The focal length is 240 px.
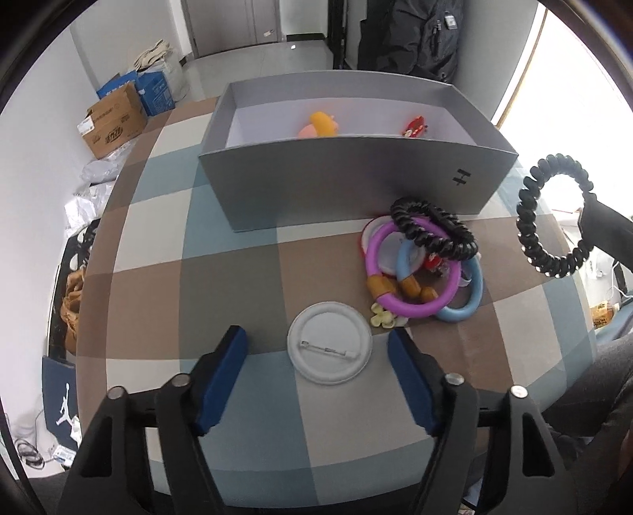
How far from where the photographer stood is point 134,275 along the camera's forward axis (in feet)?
0.436

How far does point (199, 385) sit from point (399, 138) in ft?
0.415

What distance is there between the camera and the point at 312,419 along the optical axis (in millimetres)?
103

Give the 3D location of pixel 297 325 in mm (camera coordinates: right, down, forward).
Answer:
(-9, 28, 121)

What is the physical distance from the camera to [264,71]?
1130mm

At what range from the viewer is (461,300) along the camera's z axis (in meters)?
0.127

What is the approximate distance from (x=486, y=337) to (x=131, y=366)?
0.707 feet

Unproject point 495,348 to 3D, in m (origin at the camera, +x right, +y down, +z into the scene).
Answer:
(0.109, 0.048, 0.113)

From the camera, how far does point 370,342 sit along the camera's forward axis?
11.8cm

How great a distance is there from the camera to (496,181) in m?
0.120

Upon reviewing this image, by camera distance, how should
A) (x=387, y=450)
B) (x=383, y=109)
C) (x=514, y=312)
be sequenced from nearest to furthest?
(x=387, y=450)
(x=514, y=312)
(x=383, y=109)

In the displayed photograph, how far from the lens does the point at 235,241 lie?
0.144 meters

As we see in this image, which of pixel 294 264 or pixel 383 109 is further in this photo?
pixel 383 109

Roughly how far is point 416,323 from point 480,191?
0.099 metres

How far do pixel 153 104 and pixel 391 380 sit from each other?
1.345 m

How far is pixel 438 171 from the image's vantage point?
114mm

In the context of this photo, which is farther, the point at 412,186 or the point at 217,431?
the point at 412,186
